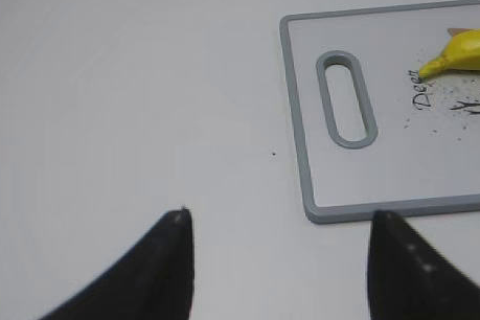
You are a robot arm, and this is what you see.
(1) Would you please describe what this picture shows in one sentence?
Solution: A grey-rimmed white board with a rounded slot, some black markings and a yellow object that looks like a banana lies on a white surface, seen from above between two dark gripper fingers.
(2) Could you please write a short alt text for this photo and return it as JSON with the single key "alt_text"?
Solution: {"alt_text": "A white board with a grey rim on a white surface, with a yellow object at the right edge and two dark, blurry gripper fingers at the bottom."}
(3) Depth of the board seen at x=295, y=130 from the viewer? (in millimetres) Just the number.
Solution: 425
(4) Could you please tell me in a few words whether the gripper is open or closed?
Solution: The gripper is open.
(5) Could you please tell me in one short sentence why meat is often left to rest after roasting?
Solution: Resting helps the meat keep more of its juices when it is sliced.
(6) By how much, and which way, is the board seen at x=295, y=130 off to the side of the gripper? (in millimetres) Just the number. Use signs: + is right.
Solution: +16
